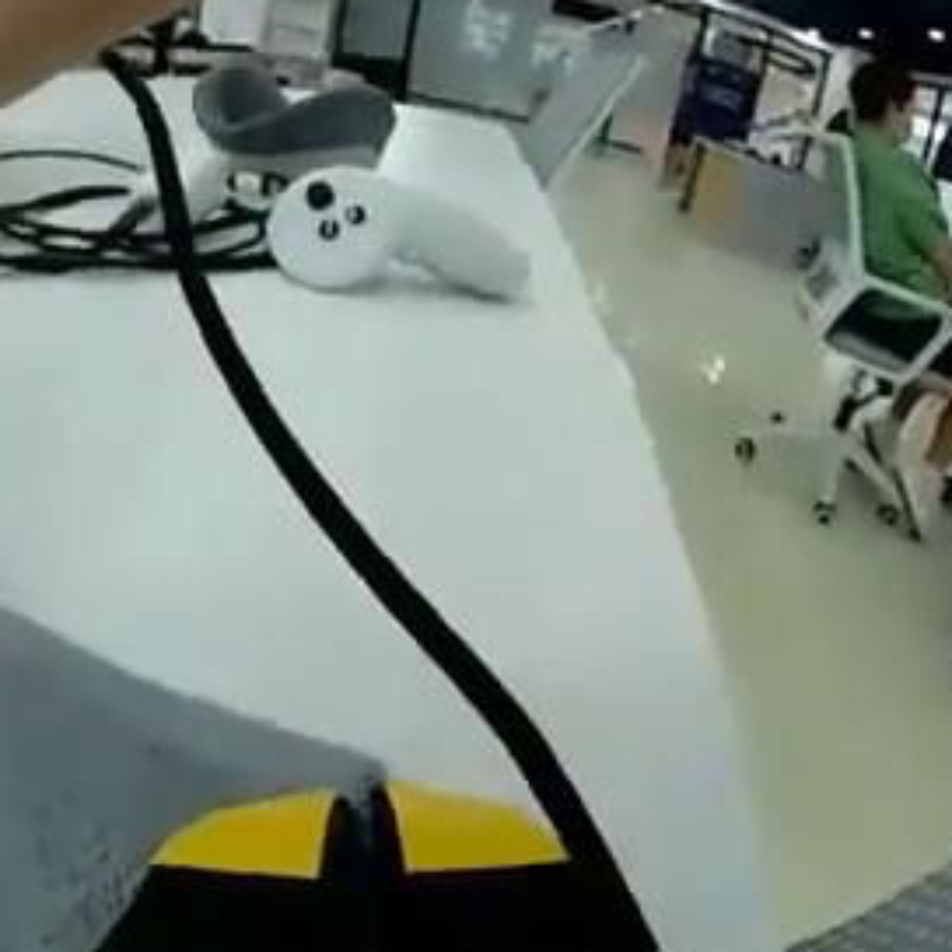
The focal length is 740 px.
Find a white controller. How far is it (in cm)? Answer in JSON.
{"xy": [341, 225], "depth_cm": 35.1}
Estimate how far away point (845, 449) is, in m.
1.901
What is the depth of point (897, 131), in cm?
159.4
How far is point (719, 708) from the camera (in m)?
0.166
